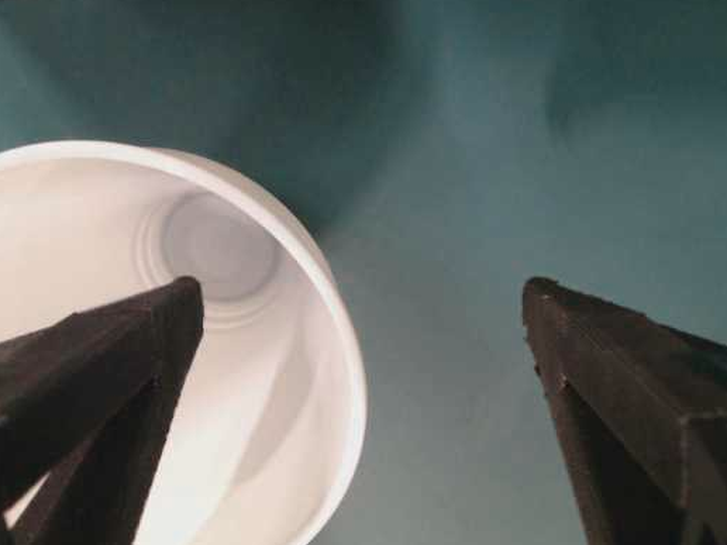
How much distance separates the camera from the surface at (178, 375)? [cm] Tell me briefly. About 12.0 centimeters.
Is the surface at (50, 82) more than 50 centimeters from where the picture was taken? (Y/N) N
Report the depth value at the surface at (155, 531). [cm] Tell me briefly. Maybe 17.2 centimeters.
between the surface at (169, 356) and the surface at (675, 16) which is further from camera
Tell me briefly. My answer is the surface at (675, 16).
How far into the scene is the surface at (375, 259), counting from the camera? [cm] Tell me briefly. I'd estimate 21.2 centimeters.
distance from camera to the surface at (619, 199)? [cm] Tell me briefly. Maybe 20.3 centimeters.
